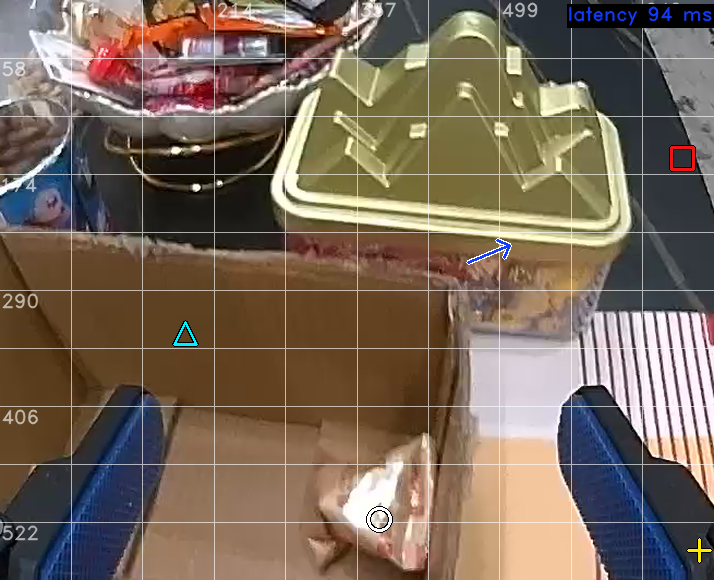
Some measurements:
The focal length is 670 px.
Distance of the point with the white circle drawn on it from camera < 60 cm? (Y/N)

Y

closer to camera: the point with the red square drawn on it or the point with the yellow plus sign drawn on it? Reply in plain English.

The point with the yellow plus sign drawn on it, I think.

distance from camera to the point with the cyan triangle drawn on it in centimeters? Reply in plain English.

It's 33.4 cm away.

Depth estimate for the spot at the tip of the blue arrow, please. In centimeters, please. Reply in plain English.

About 36.2 cm.

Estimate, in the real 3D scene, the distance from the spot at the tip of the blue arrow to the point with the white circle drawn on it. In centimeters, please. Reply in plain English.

~16.1 cm

